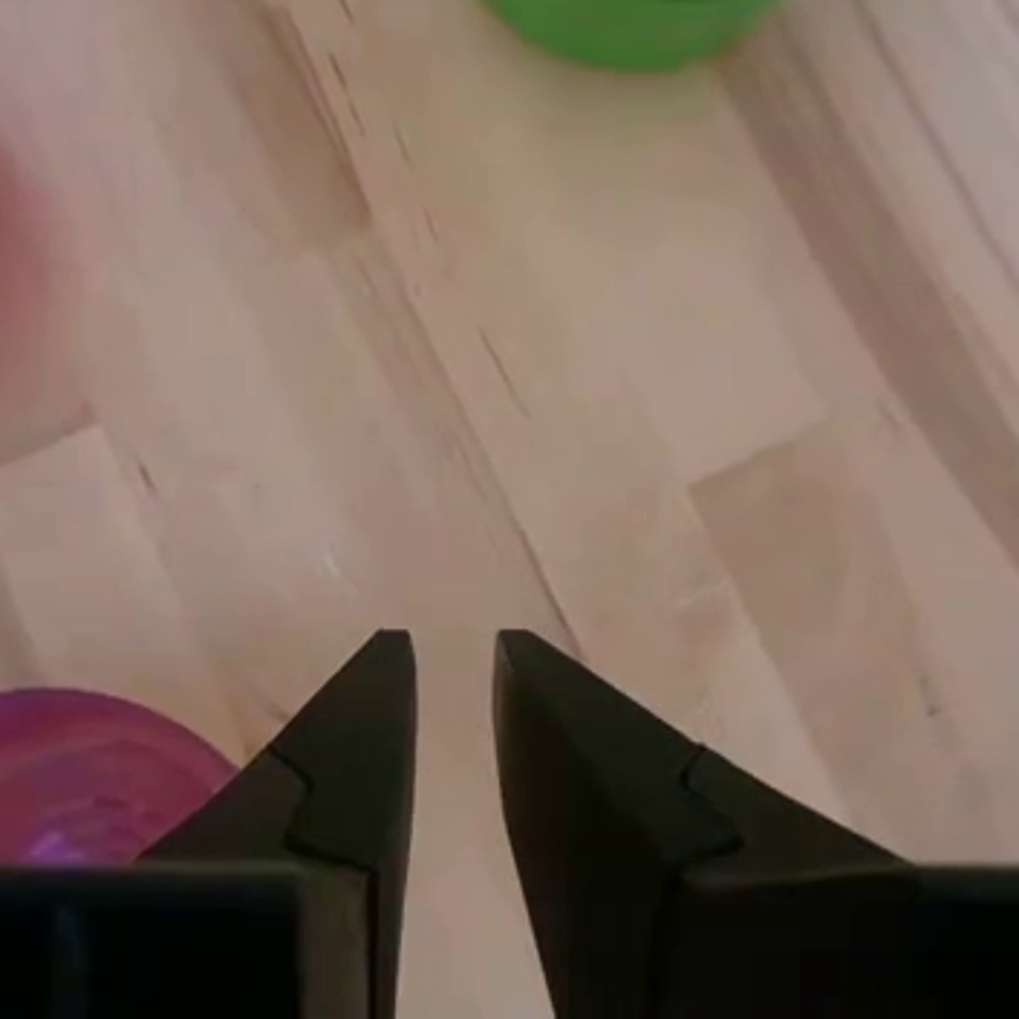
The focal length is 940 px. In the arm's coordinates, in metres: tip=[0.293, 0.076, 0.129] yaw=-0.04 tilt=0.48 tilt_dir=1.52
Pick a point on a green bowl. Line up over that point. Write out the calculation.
Green bowl: at (630, 24)
Going straight down, the gripper lands at: (411, 637)
Error right in the image ≈ 0.058 m
Error up in the image ≈ 0.166 m
Image right, in the arm's axes = (cos(yaw), sin(yaw)) = (cos(-0.04), sin(-0.04)) = (0.999, -0.040)
Image up, in the arm's axes = (-sin(yaw), cos(yaw)) = (0.040, 0.999)
Move = error right * image right + error up * image up = 0.058 * (0.999, -0.040) + 0.166 * (0.040, 0.999) = (0.065, 0.164) m
New position = tip + move = (0.293, 0.076) + (0.065, 0.164) = (0.358, 0.240) m
Distance to move = sqrt(0.065^2 + 0.164^2) = 0.176 m
Lined up to begin with (within 0.02 m)? 0.176 >= 0.02, so no
